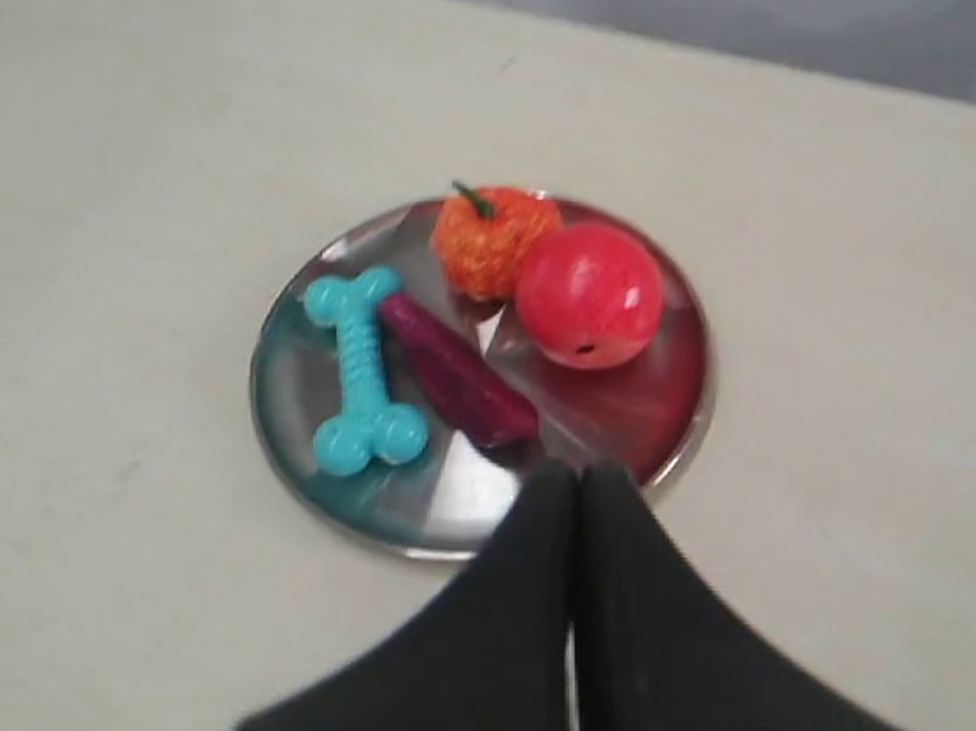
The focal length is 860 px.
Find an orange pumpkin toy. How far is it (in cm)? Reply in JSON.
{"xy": [488, 227], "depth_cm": 50.9}
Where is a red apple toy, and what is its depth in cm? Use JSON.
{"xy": [589, 281], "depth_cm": 44.8}
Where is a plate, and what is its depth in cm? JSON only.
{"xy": [640, 412], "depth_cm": 47.1}
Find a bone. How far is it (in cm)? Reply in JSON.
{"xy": [372, 428], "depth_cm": 45.3}
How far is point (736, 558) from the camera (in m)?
0.423
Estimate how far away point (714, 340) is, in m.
0.509
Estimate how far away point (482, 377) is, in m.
0.458
